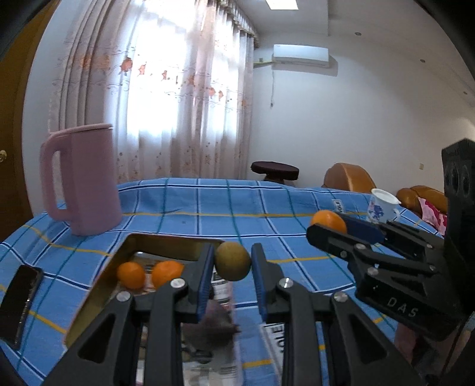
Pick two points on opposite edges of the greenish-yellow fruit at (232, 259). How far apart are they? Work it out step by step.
Actual size ≈ 2.7 cm
Edge pixels: (232, 241), (232, 281)
Size in the image = 281 - 241 = 40 px
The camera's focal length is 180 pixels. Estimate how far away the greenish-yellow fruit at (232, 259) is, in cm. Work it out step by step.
Depth = focal length · actual size / size in the image = 180 · 2.7 / 40 = 12.2 cm
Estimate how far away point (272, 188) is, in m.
0.461
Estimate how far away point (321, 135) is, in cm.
218.0
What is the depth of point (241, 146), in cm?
237.9
